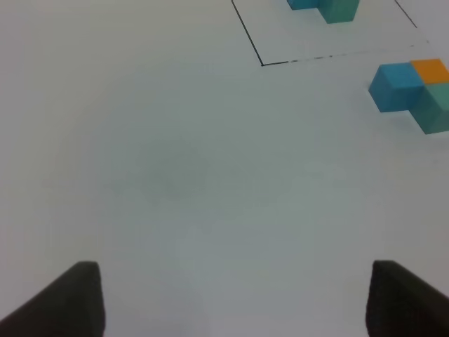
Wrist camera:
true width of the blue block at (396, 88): 0.062 meters
